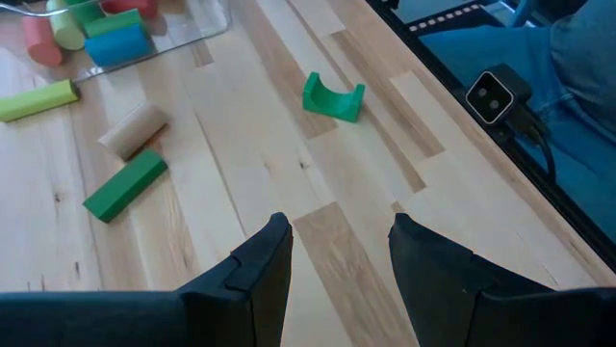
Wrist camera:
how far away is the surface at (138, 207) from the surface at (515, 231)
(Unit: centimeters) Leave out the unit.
34.8

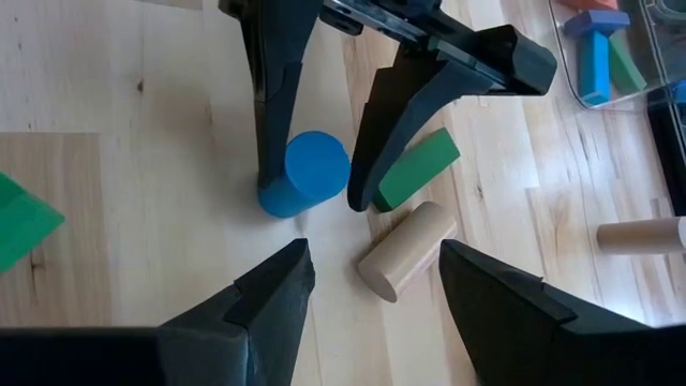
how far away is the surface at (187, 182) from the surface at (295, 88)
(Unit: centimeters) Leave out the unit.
8.5

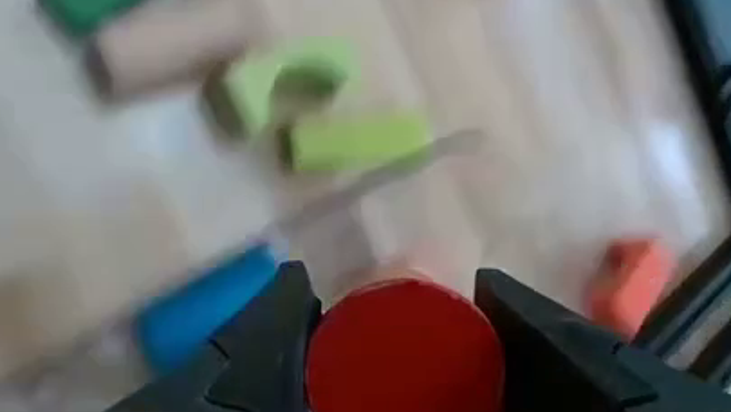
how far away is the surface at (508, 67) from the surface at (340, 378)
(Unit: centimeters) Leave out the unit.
31.8

